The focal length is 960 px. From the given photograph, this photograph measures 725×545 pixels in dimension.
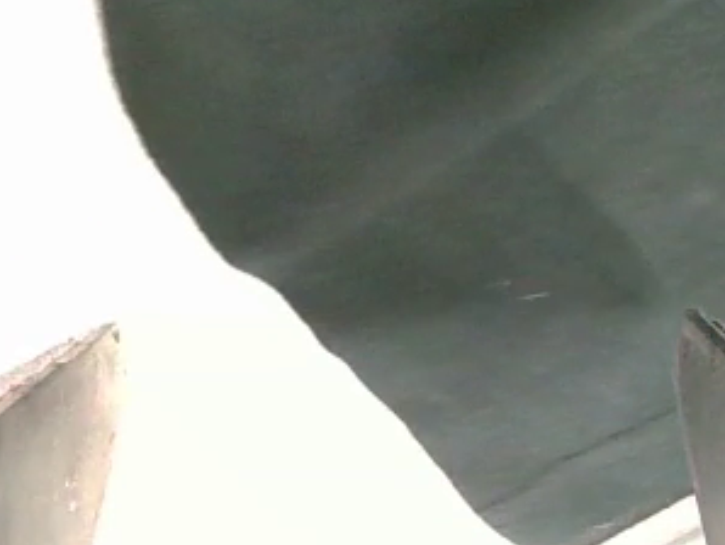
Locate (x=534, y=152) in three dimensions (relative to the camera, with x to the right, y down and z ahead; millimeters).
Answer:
(25, -18, 138)

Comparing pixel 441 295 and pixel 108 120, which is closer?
pixel 108 120

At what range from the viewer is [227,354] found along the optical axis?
0.533 ft

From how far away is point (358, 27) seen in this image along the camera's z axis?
4.87 inches

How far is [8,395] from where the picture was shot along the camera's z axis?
111 mm

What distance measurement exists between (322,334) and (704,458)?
63 millimetres

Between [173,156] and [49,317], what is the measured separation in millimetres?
39

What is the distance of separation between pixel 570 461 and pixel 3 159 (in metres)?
0.116

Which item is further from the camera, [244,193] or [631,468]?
[631,468]

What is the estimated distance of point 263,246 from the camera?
0.147 metres

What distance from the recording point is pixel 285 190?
0.460 feet

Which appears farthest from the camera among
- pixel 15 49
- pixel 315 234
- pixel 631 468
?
pixel 631 468

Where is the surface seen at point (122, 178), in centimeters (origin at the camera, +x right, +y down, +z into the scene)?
(-3.4, -1.4, 13.9)

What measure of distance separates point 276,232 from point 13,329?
0.156 ft

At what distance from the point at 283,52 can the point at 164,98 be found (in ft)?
0.058

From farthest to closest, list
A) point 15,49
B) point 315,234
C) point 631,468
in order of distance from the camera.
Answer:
point 631,468 → point 315,234 → point 15,49

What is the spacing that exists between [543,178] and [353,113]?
1.21 inches

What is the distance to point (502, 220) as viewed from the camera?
0.146 m

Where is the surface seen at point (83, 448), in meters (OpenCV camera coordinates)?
(-0.038, 0.024, 0.132)

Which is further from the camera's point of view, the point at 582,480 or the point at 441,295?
the point at 582,480

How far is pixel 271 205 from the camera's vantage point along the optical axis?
0.465 ft

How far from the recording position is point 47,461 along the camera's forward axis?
0.119m

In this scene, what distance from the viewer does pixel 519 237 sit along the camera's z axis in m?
0.148
